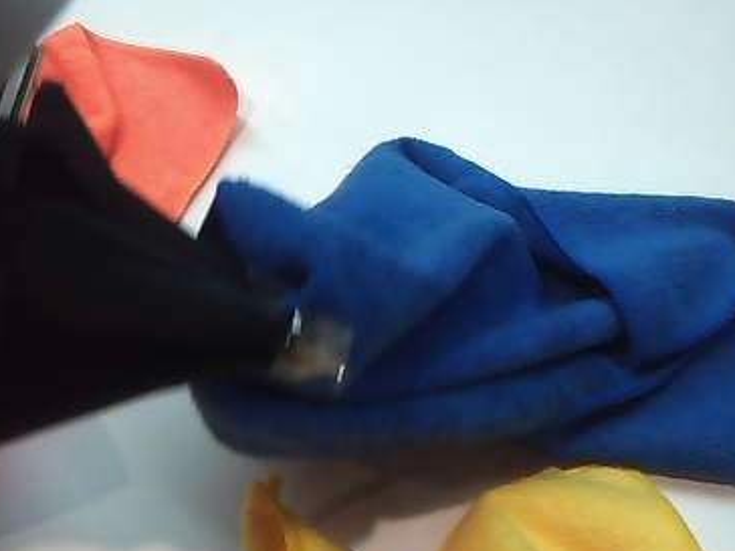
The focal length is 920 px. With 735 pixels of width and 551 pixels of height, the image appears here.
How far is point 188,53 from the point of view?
49.7 cm

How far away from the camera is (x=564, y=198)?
0.390 m

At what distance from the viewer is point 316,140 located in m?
0.451

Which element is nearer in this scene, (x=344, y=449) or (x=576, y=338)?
(x=344, y=449)

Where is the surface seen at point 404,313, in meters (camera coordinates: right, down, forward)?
(0.011, 0.012, 0.274)

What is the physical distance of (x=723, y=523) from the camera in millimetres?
321

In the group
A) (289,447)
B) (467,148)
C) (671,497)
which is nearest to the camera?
(289,447)

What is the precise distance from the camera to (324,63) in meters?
0.477

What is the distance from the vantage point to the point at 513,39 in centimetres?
46.5

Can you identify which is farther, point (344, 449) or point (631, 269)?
point (631, 269)

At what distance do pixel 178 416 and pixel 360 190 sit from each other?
133 millimetres

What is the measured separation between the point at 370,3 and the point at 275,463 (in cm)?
25.9

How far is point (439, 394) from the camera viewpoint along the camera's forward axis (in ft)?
1.026

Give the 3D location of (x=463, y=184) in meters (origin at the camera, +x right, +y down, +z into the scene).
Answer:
(0.038, -0.036, 0.357)

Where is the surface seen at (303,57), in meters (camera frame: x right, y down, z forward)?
(-0.033, -0.113, 0.482)

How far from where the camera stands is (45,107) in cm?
21.9

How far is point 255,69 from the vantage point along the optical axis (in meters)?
0.484

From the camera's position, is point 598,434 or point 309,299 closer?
point 309,299

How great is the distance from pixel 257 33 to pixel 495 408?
26.9cm

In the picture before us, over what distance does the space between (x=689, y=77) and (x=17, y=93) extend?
1.053 feet

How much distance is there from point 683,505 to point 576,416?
1.96 inches

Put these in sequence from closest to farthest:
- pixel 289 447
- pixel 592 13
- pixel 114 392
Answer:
pixel 114 392, pixel 289 447, pixel 592 13

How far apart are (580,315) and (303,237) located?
5.35 inches
